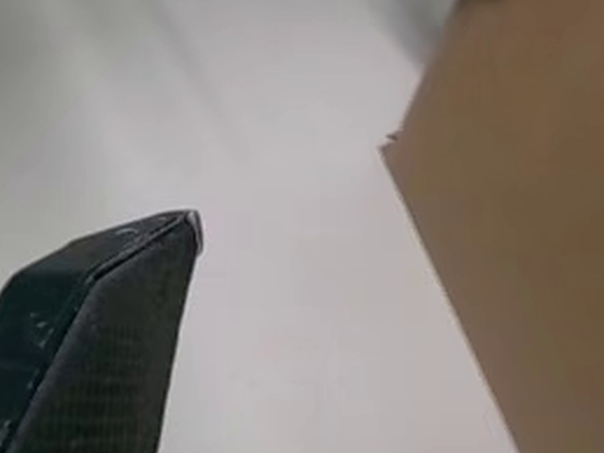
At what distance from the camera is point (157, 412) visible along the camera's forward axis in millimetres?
94

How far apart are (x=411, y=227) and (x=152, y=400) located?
0.224 metres

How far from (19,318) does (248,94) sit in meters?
0.266

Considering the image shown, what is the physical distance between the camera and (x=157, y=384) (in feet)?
0.306

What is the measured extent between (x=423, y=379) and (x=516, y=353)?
3.3 centimetres

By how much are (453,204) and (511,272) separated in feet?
0.111

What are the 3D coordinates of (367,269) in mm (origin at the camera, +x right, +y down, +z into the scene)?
(22, 14, 302)

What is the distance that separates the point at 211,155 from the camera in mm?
325

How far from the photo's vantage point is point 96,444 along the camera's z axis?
0.252 feet

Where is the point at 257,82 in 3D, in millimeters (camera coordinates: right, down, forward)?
(-16, -53, 338)

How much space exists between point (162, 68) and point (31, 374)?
28.4 centimetres

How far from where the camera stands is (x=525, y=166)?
0.243m

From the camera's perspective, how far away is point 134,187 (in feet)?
1.050

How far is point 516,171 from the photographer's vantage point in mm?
249

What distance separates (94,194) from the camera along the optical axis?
31.9cm

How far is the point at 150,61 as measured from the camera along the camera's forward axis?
344 mm

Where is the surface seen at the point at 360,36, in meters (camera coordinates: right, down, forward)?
(0.022, -0.072, 0.345)
